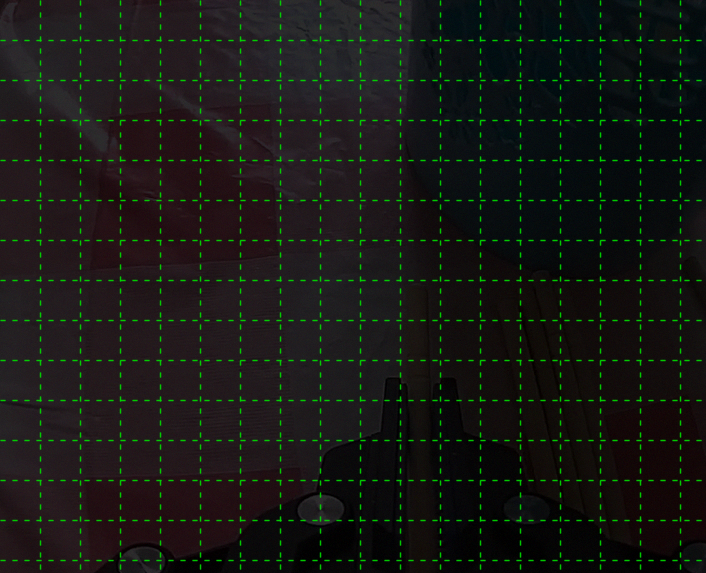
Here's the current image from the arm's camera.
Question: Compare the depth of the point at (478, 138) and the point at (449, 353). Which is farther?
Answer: point at (449, 353)

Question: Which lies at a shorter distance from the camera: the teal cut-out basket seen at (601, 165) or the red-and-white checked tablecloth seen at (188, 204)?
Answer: teal cut-out basket

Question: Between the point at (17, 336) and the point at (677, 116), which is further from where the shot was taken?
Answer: point at (17, 336)

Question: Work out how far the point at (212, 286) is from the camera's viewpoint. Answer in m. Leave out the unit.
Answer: 0.152

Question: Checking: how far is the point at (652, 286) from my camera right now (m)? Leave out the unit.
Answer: 0.160

